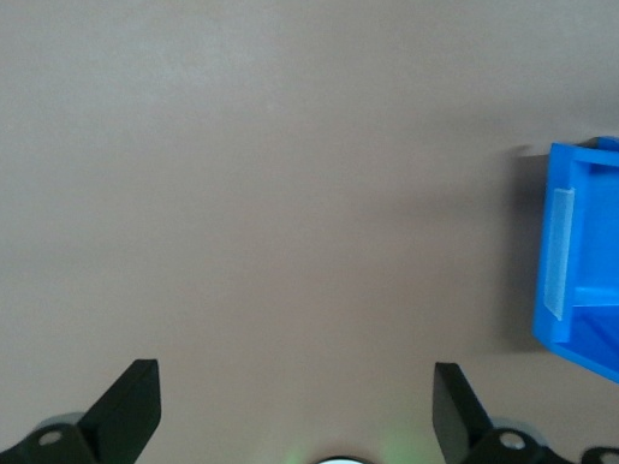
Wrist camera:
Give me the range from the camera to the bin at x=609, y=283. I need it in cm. ~59.1 centimetres
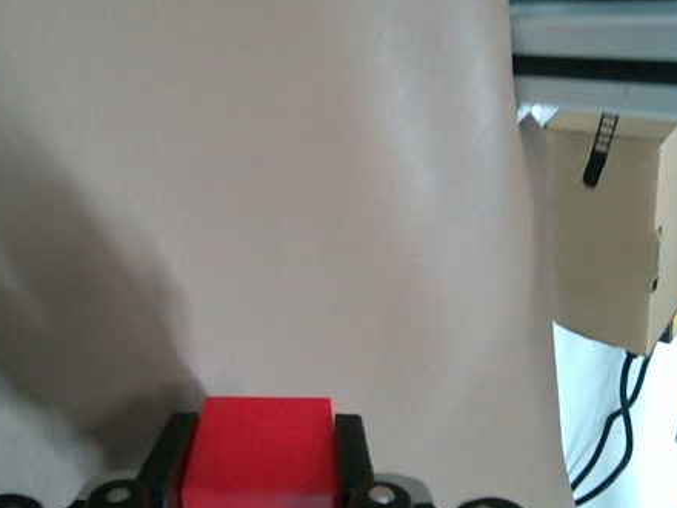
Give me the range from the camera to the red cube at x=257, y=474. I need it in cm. ~13.2 centimetres
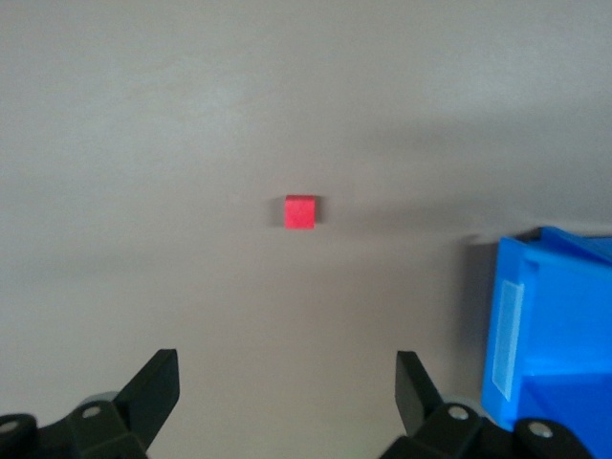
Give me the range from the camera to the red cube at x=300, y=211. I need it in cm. ~44.0 centimetres
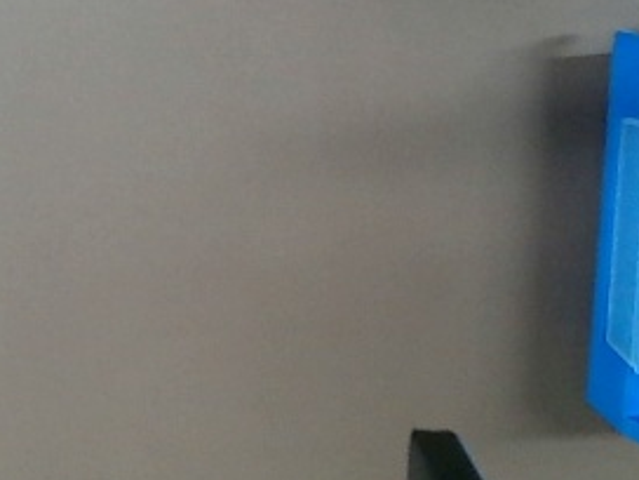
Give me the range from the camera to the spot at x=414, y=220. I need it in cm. ~61.5 centimetres
